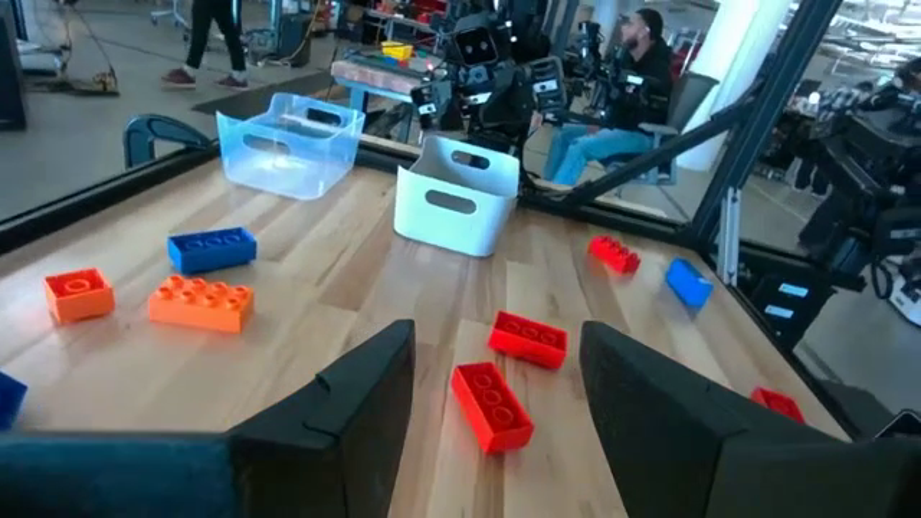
<question>Spin the picture a full turn in its own plane. Which side of the blue block @ (209, 251) is the red block @ (528, 340) on then, right or left?
(A) right
(B) left</question>
<answer>(A)</answer>
<question>If this image were projected onto a thin screen and watched from in front of the screen, would the red block @ (528, 340) appear to the left or right of the orange block @ (196, 302)?
(A) right
(B) left</question>
<answer>(A)</answer>
